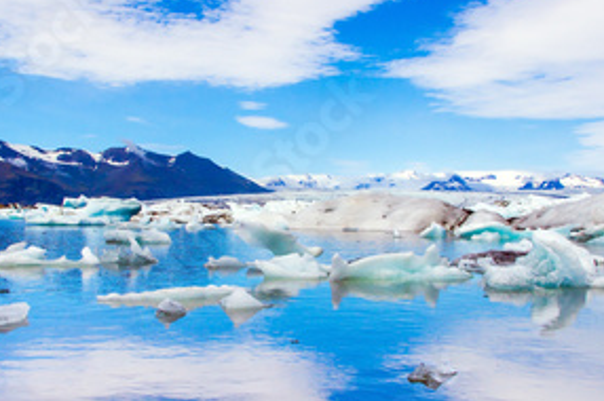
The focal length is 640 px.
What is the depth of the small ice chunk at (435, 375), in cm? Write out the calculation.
Edges: (406, 377), (457, 372)
Real size ≈ 40.6 cm
Size in the image = √((457 - 406)² + (377 - 372)²) = 51 px
Depth = focal length × real size / size in the image = 640 × 40.6 / 51 = 509.5 cm
